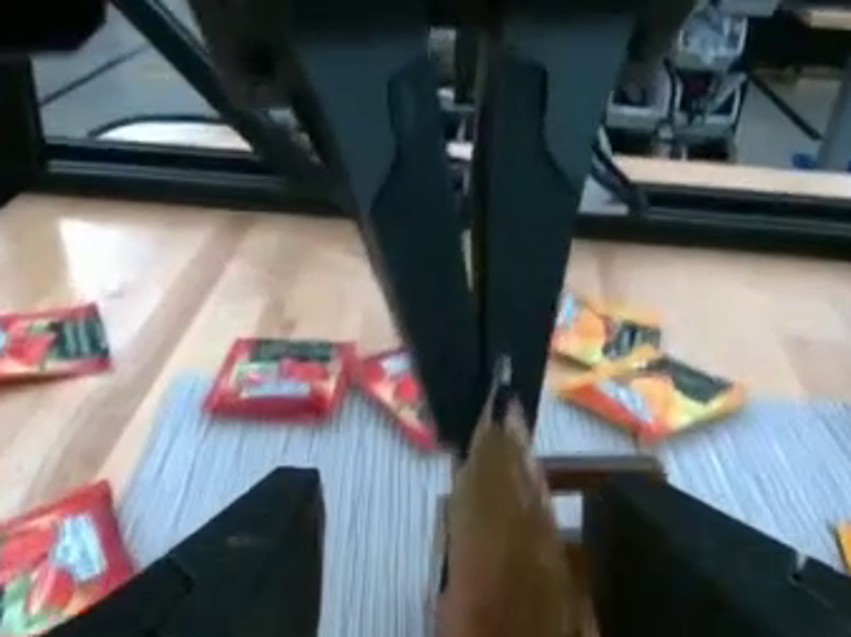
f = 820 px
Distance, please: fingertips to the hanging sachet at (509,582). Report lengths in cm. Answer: Roughly 2.0 cm.
